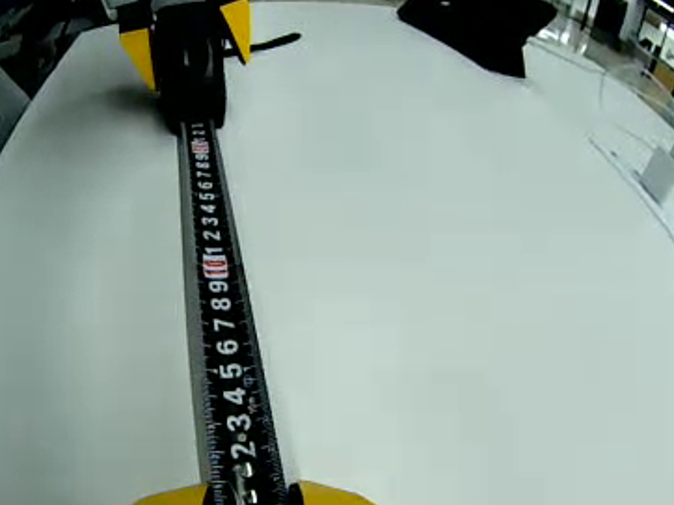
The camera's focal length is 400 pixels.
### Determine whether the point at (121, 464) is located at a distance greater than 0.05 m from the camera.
yep

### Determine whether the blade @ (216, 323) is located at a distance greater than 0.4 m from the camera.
nope

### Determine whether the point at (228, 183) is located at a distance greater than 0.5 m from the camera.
nope

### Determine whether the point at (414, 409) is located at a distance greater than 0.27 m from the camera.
nope

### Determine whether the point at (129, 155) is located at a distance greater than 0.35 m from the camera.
nope

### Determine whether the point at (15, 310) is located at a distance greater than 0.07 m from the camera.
yep

